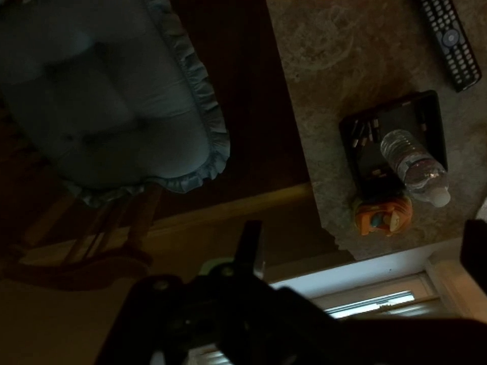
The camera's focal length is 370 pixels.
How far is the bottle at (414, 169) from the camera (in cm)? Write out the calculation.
Actual size ≈ 5.7 cm
Endpoints: (401, 179), (433, 157)
Size in pixels = √((433 − 401)² + (179 − 157)²) = 39 px
Distance = focal length × actual size / size in pixels = 370 × 5.7 / 39 = 54.1 cm
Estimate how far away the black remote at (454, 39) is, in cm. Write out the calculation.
Actual size ≈ 4.4 cm
Endpoints: (439, 46), (465, 35)
Size in pixels = √((465 − 439)² + (46 − 35)²) = 28 px
Distance = focal length × actual size / size in pixels = 370 × 4.4 / 28 = 58.1 cm
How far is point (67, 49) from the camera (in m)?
0.69
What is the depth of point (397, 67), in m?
0.64
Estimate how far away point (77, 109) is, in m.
0.74
